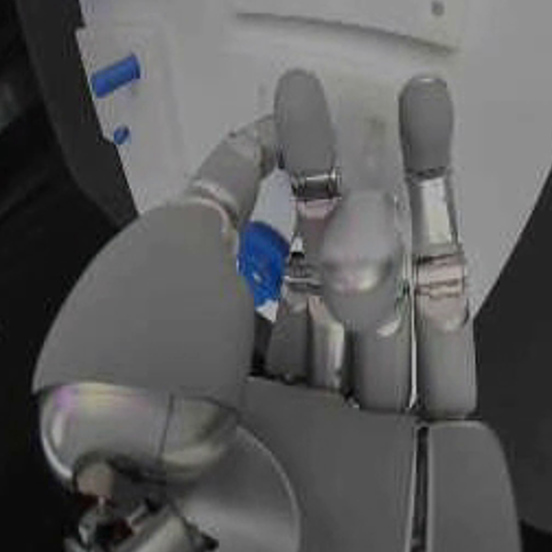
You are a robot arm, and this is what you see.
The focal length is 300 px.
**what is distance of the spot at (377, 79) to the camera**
10.9 cm

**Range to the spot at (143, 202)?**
35.3 cm

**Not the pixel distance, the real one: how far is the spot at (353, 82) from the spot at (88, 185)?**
61.3 cm

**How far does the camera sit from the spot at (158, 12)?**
15.9 cm

